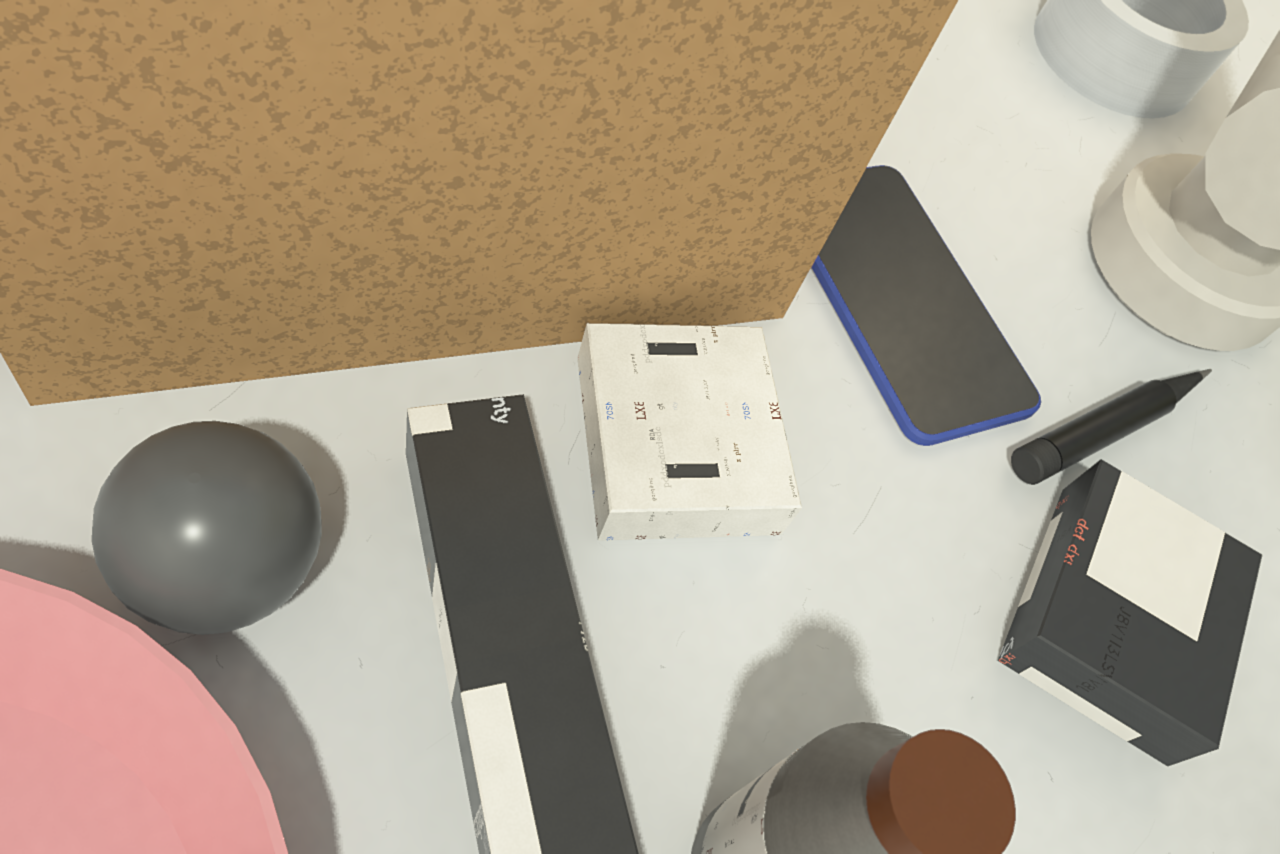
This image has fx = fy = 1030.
> Checking: how far is the phone @ (918, 317) from my camera right now in millimeters?
467 mm
> Of the two, the spot at (987, 351) and the box @ (1136, 615), which is closest to the camera?
the box @ (1136, 615)
> Which object lies further away from the lens, the marker @ (1100, 427) or the spot at (807, 148)?
the marker @ (1100, 427)
> 140 mm: is the spot at (291, 501) farther than that from the camera? Write 1 for yes and 0 for no.
1
> depth of the spot at (640, 418)
Report lengths in millimeters.
386 mm
> From this vantage point, how far off is the spot at (595, 530) in millimeters?
388 mm
> Kindly provide the distance between the phone @ (918, 317) and the marker @ (1100, 427). Report lengths in millimeters.
91 mm
